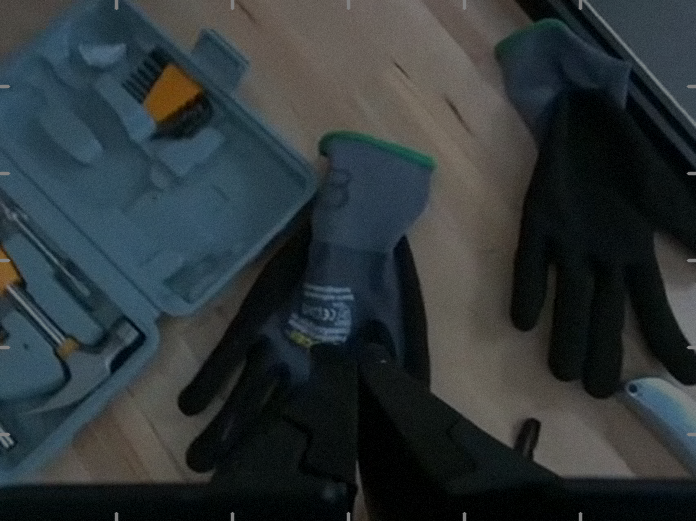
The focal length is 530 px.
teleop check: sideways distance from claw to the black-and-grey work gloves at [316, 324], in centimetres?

0.7 left

